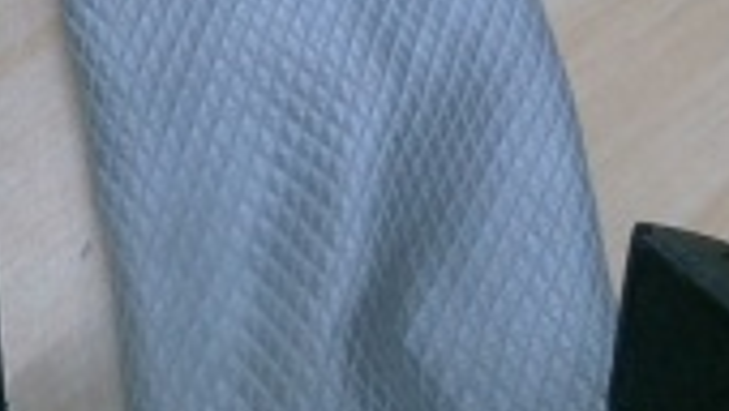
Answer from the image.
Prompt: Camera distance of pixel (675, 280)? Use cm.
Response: 9.3

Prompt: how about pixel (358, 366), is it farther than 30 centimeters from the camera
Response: No.

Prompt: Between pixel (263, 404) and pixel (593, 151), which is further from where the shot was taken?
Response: pixel (593, 151)

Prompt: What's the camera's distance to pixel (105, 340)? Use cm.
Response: 12.6

